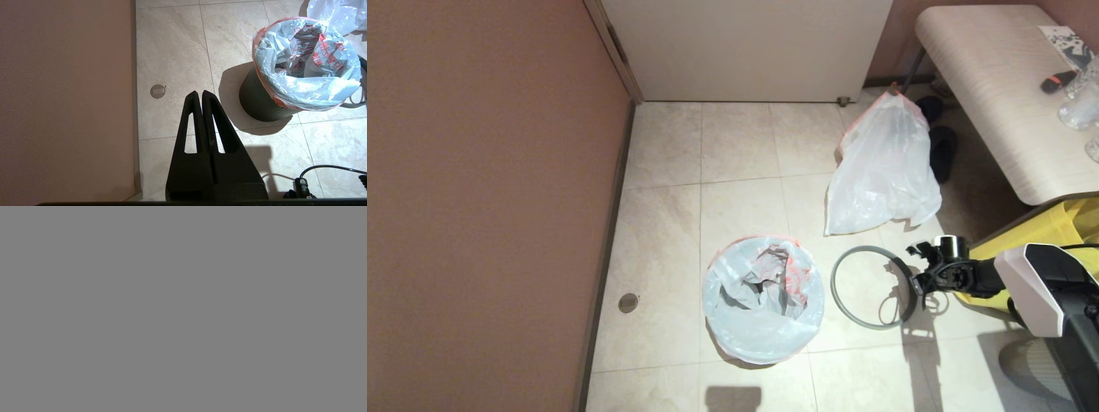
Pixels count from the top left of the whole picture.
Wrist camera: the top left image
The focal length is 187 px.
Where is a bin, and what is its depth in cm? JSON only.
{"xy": [258, 100], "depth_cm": 57.4}
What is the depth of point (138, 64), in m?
0.770
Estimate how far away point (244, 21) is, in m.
0.889
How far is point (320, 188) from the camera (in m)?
0.615
